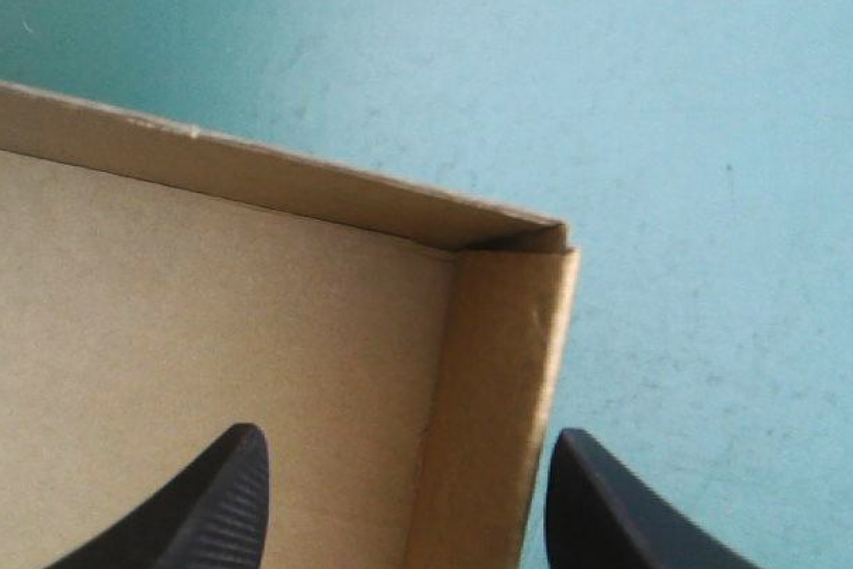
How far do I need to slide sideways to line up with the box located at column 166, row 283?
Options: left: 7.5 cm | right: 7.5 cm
left: 7.5 cm

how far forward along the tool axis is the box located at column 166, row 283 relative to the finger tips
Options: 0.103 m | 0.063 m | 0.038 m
0.103 m

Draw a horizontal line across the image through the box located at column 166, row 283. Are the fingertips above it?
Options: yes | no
no

